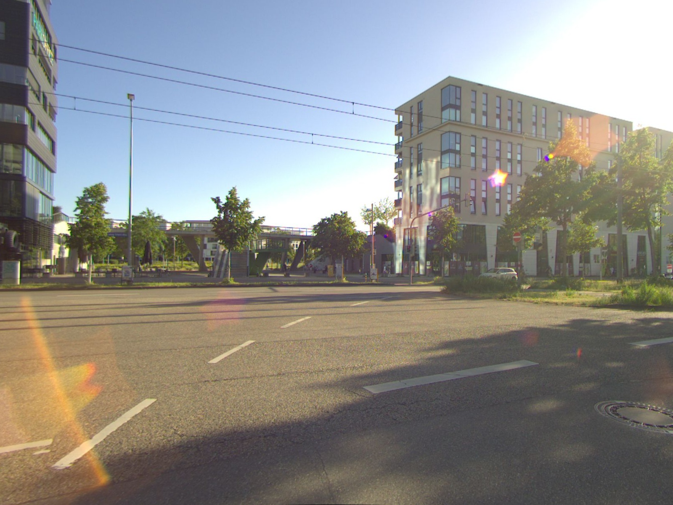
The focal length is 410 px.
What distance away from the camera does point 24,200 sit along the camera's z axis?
35389 mm

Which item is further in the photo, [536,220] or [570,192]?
[536,220]

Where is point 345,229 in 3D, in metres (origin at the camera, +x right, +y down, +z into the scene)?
(0.70, -1.72, 31.93)

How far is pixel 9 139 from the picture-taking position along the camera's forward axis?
34.5 meters

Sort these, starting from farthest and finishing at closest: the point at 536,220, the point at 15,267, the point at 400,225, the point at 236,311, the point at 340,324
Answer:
the point at 400,225
the point at 536,220
the point at 15,267
the point at 236,311
the point at 340,324

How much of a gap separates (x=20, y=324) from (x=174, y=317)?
277cm

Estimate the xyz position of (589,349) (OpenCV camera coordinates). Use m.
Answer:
(4.18, 1.54, 6.82)

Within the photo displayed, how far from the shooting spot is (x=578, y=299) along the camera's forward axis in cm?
1438

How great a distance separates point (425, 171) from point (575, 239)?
21167 millimetres

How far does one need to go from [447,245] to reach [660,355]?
3146 cm

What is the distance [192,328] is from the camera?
7977 mm

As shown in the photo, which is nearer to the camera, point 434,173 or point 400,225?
point 434,173

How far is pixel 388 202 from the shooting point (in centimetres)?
7698

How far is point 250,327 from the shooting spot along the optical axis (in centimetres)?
830

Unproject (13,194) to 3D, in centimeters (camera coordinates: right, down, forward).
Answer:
(-3020, -518, 3878)

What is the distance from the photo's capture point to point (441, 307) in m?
11.8

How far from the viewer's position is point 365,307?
38.1 ft

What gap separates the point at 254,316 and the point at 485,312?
5949 millimetres

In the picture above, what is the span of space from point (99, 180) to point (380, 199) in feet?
188

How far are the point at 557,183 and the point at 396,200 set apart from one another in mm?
38023

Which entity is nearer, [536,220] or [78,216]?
[78,216]

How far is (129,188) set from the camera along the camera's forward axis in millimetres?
24800

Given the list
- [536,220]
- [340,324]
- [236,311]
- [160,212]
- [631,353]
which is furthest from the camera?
[160,212]
